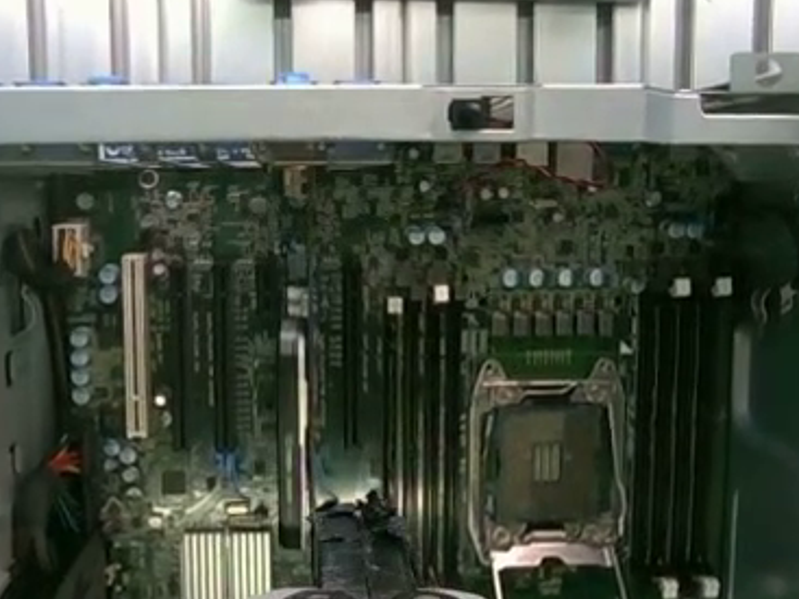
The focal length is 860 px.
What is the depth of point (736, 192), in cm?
41.1
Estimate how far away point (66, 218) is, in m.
0.404
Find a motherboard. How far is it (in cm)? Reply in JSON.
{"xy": [460, 338], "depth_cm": 41.3}
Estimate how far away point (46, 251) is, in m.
0.372
